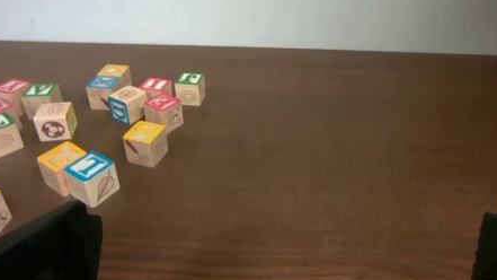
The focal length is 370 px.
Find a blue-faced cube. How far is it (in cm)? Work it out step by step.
Position in the image: (91, 178)
Opposite edges: (71, 193), (114, 165)
Apparent size = sqrt((114 - 71)^2 + (193 - 165)^2) = 51 px
Actual size: about 4.2 cm
Distance from the camera = focal length * actual size / apparent size = 370 * 4.2 / 51 = 30.5 cm
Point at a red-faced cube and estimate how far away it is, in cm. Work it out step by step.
Position in the image: (162, 107)
Opposite edges: (146, 116), (182, 111)
Apparent size = sqrt((182 - 146)^2 + (116 - 111)^2) = 36 px
Actual size: about 3.8 cm
Distance from the camera = focal length * actual size / apparent size = 370 * 3.8 / 36 = 39.1 cm
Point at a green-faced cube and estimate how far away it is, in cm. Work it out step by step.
Position in the image: (189, 85)
Opposite edges: (189, 73), (189, 105)
Apparent size = 105 - 73 = 32 px
Actual size: about 3.9 cm
Distance from the camera = focal length * actual size / apparent size = 370 * 3.9 / 32 = 45.1 cm
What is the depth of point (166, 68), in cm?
54.6
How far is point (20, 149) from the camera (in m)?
0.370
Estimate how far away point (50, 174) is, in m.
0.315
